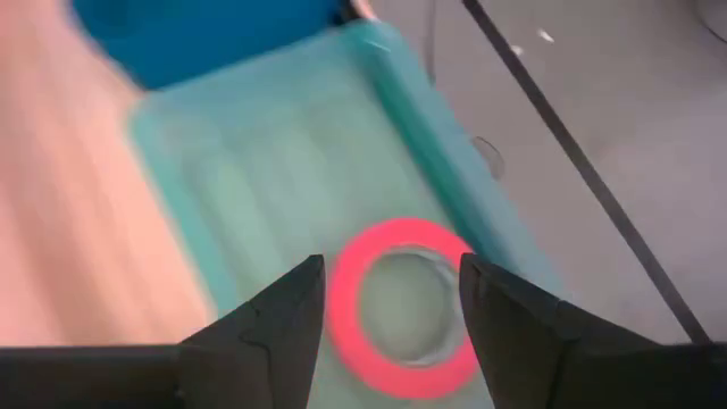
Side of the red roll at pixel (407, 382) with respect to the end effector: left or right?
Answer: Right
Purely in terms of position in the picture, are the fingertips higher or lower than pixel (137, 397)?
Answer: Higher
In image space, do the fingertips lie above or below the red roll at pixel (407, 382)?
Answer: Above
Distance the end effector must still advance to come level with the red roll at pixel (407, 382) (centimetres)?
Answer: 8.5 centimetres
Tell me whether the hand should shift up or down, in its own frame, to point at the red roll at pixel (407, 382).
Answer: Down
